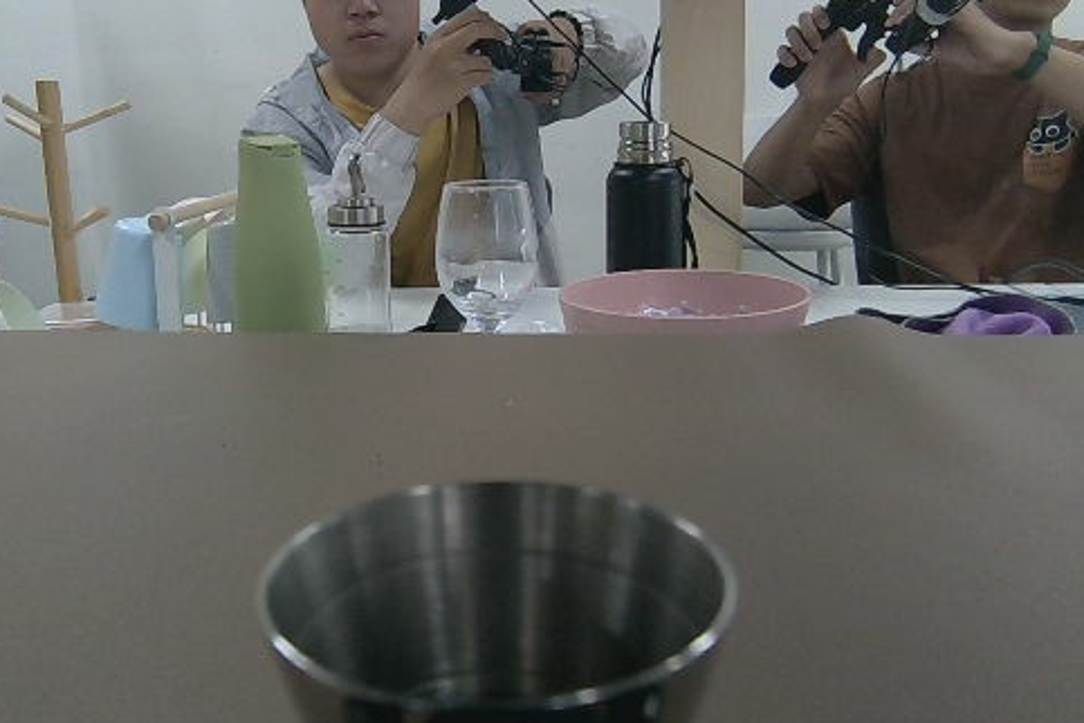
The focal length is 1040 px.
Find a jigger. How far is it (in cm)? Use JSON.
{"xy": [494, 647], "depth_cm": 12.5}
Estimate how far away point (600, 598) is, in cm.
12.0
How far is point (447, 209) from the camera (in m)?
0.77
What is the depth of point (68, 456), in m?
0.49
